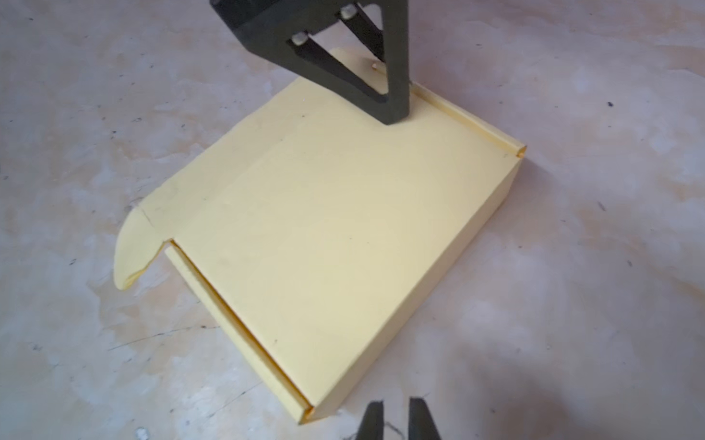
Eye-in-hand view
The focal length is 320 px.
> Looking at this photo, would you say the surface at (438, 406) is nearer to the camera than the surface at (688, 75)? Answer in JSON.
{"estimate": true}
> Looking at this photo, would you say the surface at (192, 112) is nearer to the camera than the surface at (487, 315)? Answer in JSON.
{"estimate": false}
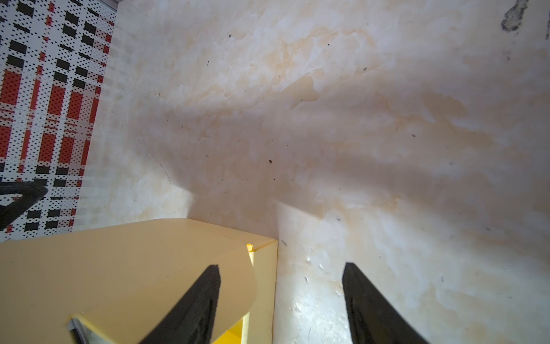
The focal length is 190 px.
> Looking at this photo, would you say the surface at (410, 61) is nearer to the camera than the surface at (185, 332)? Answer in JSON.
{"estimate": false}
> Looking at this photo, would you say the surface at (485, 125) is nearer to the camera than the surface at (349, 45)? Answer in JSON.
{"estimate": true}
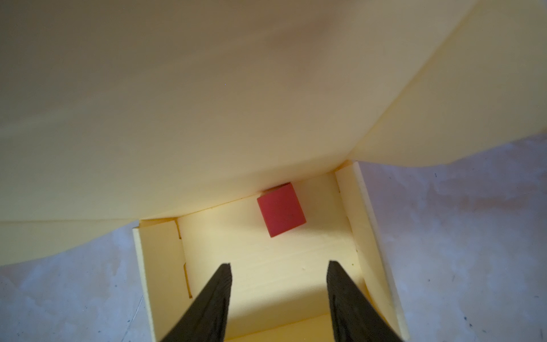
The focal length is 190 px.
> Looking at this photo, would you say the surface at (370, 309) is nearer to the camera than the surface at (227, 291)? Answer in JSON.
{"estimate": true}
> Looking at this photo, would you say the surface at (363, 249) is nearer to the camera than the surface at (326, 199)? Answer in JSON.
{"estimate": true}
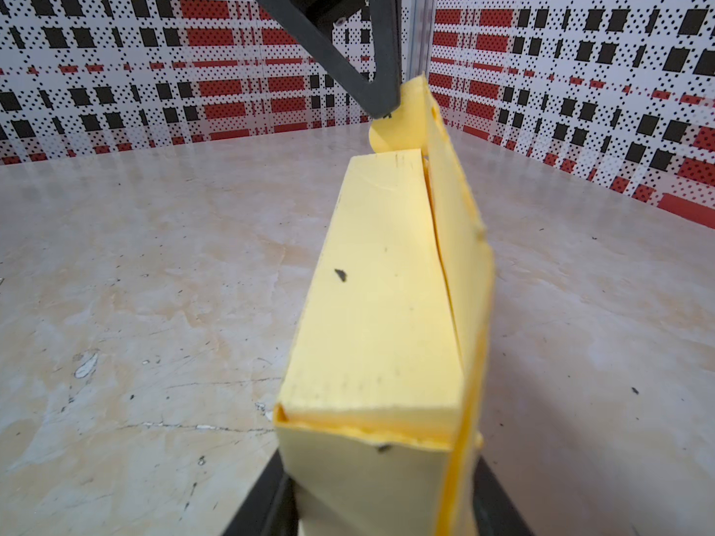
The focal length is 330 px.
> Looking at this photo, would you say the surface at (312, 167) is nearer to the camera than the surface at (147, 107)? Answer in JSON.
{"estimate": true}
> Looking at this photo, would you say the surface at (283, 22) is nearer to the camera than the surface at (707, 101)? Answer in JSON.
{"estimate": true}
